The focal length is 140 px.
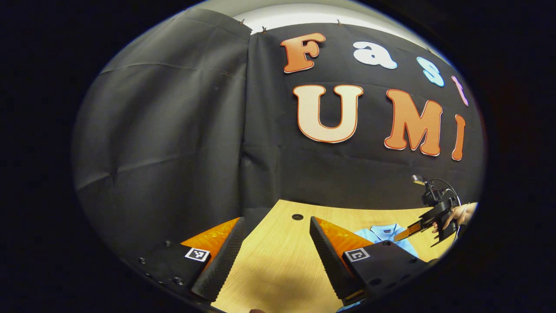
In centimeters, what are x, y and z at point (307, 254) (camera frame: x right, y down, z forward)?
(10.0, 36.6, 35.7)

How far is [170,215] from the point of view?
367mm

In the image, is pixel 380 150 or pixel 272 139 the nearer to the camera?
pixel 380 150

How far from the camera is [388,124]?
464 mm

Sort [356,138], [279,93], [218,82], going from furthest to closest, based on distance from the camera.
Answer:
[279,93] > [356,138] > [218,82]

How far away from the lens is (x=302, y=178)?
747 mm

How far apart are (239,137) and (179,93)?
0.36 m

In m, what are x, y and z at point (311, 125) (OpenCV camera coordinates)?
(0.169, -0.190, 0.660)

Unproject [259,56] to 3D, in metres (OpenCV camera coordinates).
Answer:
(-0.110, -0.718, 0.629)

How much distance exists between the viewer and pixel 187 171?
0.44 m

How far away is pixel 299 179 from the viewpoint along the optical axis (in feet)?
2.47

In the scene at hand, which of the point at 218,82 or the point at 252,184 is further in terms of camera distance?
the point at 252,184

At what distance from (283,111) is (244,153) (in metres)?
0.33

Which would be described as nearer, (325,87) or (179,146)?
(179,146)

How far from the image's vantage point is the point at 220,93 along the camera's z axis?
0.51 m

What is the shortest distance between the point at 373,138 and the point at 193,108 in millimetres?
771

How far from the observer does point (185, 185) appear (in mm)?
430

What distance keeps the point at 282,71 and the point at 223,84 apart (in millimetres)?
370

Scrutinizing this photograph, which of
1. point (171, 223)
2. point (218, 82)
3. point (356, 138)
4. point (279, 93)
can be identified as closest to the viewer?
point (171, 223)

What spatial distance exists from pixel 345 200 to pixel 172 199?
807 millimetres

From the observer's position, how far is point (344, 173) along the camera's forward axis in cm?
63.3

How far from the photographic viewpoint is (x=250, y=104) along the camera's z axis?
649mm

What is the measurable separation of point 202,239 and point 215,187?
495 millimetres
